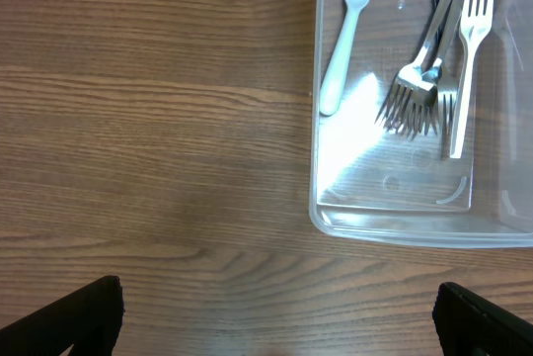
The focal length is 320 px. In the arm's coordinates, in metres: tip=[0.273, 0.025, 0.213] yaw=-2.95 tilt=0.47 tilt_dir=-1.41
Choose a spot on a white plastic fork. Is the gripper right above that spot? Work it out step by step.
White plastic fork: pixel (475, 25)
Spot straight below the gripper: (276, 217)
Gap right in the image ≈ 0.192 m
Gap up in the image ≈ 0.189 m
Image right, in the arm's axes = (cos(yaw), sin(yaw)) = (cos(-2.95), sin(-2.95)) = (-0.982, -0.190)
Image up, in the arm's axes = (-sin(yaw), cos(yaw)) = (0.190, -0.982)
Move = gap right × image right + gap up × image up = 0.192 × (-0.982, -0.190) + 0.189 × (0.190, -0.982) = (-0.153, -0.222) m
Target = tip + move = (0.273, 0.025) + (-0.153, -0.222) = (0.120, -0.197) m
Length of the move = √((-0.153)² + (-0.222)²) = 0.270 m
Lined up (within 0.02 m)? 0.270 ≥ 0.02, so no
